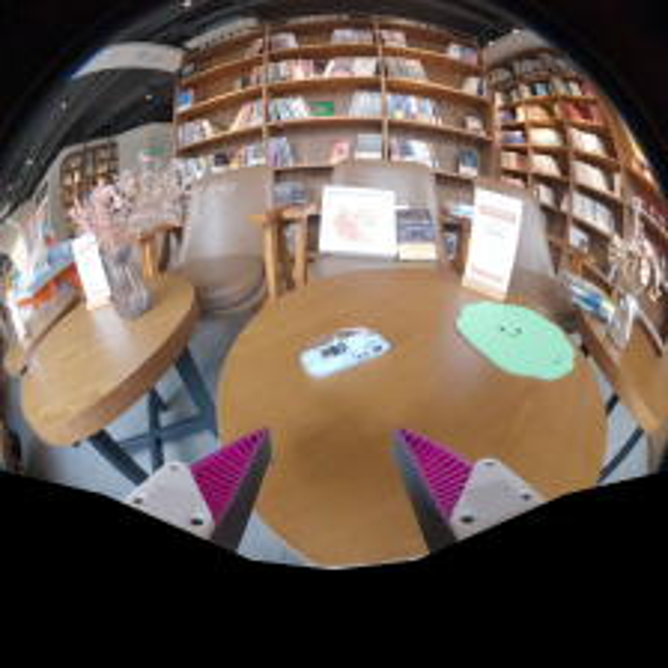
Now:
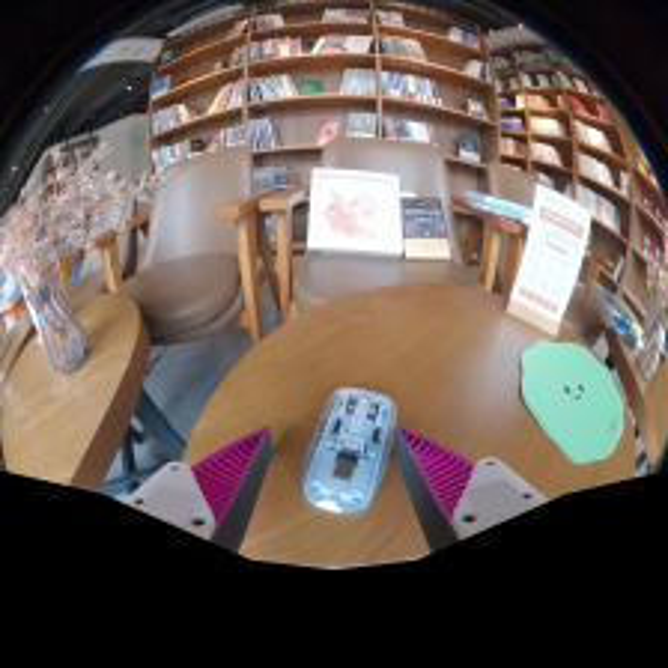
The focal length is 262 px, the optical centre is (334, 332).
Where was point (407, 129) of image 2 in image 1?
[410, 148]
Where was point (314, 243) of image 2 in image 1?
[325, 246]
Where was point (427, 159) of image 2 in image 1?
[420, 176]
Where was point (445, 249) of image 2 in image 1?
[433, 251]
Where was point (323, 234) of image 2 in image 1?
[332, 239]
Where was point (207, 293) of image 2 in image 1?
[238, 280]
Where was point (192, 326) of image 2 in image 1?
[225, 304]
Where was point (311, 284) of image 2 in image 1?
[320, 275]
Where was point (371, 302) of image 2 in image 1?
[358, 277]
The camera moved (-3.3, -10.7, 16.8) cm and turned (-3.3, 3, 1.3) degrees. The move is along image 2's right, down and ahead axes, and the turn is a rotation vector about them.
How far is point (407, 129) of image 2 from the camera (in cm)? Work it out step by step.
Same point in image 1: (410, 148)
Lens distortion: too large to triangulate
Estimated depth: about 125.4 cm
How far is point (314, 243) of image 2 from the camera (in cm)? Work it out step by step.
Same point in image 1: (325, 246)
Lens distortion: small
Without the rotation = (325, 246) rotated by (3.3, -3, -1.3) degrees = (309, 229)
Parallax in y = 229 - 243 = -14 px
Pixels from centre = 229 - 332 = -103 px
Depth = (focal length * move down - pixels from centre * move ahead) / parallax = (262 * (-10.7) - (-103) * 16.8) / (-14) = (-2803.4 - (-1730.4)) / (-14) = -1073 / (-14) = 76.6 cm
